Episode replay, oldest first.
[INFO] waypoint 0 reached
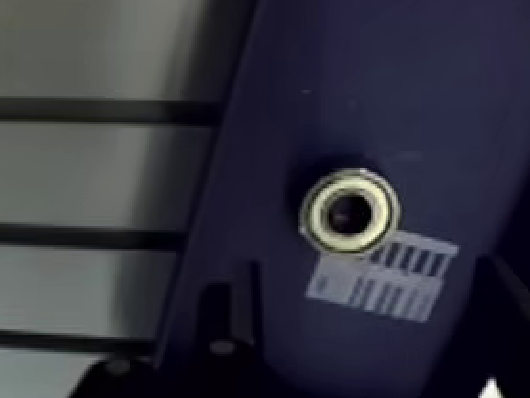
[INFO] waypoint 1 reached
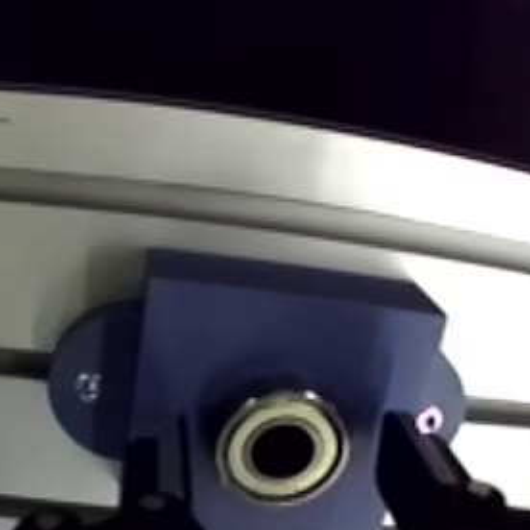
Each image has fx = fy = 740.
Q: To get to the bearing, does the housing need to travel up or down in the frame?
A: down
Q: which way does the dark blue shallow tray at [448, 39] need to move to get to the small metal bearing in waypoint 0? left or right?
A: left
